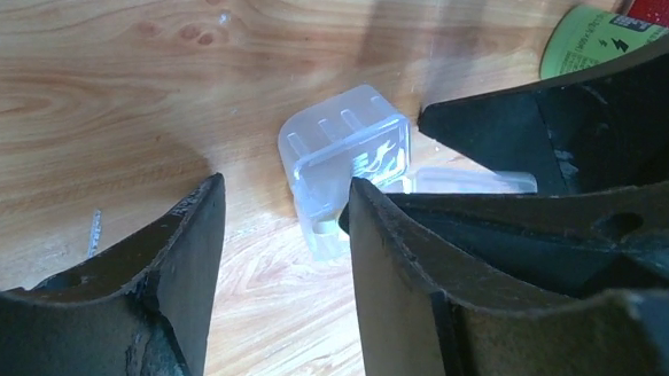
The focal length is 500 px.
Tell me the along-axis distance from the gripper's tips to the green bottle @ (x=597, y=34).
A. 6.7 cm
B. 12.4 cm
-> B. 12.4 cm
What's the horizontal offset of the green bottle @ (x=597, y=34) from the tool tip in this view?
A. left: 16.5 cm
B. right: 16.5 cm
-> B. right: 16.5 cm
